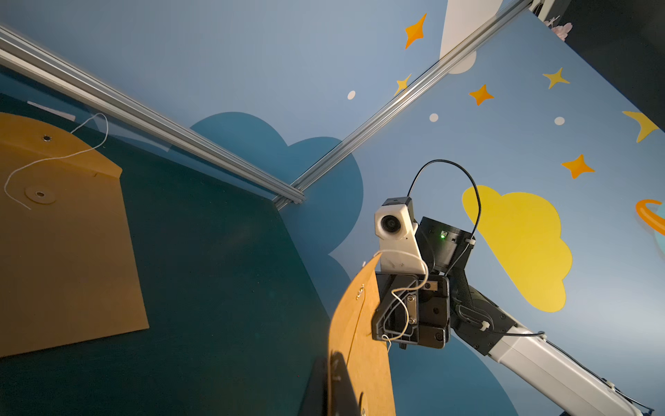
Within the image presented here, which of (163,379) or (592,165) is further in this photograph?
(592,165)

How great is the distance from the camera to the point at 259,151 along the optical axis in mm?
623

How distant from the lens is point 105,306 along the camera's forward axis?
264 millimetres

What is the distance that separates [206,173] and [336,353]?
1.922 feet

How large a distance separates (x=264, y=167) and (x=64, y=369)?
0.551m

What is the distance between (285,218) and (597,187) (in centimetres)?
85.8

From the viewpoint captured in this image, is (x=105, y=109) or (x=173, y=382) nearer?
(x=173, y=382)

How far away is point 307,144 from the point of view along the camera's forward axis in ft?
2.288

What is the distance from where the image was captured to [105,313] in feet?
0.856

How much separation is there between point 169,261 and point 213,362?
157 mm

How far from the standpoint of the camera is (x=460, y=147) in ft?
2.215

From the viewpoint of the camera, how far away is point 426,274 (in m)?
0.250

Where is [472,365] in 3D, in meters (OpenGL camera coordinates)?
(0.385, -0.345, -0.617)

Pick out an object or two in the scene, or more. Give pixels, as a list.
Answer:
- bag (356, 335)

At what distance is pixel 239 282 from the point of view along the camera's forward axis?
463 mm

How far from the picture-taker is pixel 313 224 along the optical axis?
0.811 metres

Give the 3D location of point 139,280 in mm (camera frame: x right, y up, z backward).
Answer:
(-252, -67, -310)

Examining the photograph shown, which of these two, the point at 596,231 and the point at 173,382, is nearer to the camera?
the point at 173,382
